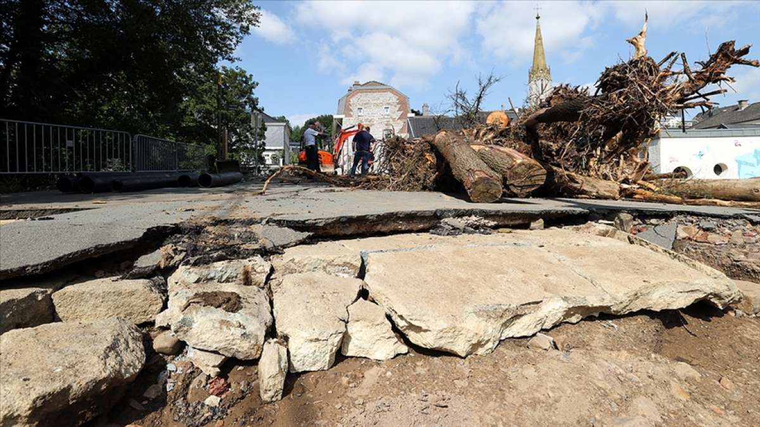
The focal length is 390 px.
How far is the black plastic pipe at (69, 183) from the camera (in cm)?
576.6
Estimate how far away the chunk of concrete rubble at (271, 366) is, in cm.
211.5
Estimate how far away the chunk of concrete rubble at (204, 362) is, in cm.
222.9
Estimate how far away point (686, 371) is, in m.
2.482
